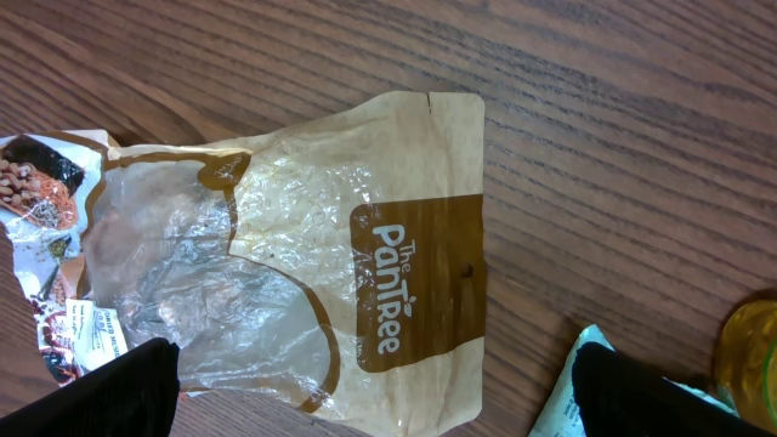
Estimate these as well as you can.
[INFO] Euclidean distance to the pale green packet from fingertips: 12 centimetres
